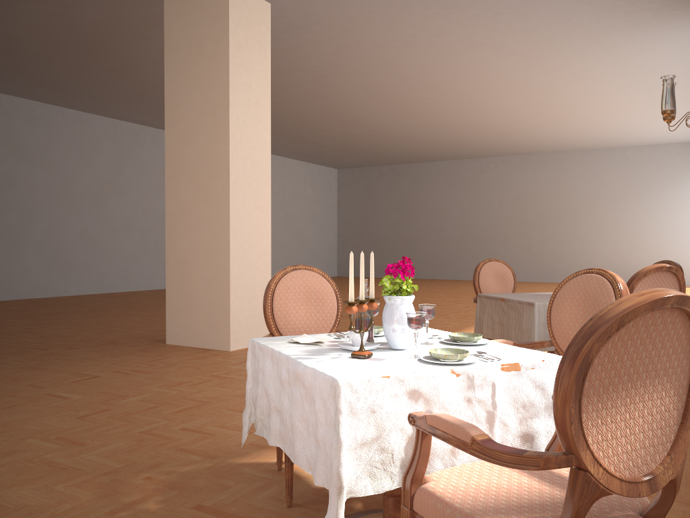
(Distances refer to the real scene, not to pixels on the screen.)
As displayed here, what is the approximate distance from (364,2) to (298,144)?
996cm

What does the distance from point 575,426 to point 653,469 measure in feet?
0.80

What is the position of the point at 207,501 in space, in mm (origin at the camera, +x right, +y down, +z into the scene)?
(-549, 936, 2381)

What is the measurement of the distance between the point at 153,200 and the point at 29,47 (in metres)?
6.13

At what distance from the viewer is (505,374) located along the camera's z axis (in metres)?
1.74

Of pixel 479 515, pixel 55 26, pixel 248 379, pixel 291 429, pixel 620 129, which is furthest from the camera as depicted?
pixel 620 129

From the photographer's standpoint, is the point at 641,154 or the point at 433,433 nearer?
the point at 433,433

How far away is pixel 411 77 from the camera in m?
10.4

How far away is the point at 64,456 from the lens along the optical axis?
2.90m

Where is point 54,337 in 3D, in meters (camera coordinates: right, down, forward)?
(-3.29, 0.81, 6.79)

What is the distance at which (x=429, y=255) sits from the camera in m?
20.5

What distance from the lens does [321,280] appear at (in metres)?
2.84

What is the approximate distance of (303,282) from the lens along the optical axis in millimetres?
2801

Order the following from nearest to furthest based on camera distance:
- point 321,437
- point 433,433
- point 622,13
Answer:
point 433,433
point 321,437
point 622,13

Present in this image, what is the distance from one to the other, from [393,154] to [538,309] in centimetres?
1550

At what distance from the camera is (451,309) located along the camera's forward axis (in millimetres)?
9997

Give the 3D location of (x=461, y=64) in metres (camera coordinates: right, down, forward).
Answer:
(1.88, -3.26, 9.67)

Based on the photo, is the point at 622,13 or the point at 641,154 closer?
the point at 622,13

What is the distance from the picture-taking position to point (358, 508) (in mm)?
2316

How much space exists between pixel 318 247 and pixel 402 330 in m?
19.4

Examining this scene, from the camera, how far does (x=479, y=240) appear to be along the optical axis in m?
19.6

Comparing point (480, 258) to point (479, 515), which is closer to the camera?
point (479, 515)

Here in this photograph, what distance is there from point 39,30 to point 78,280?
20.4ft
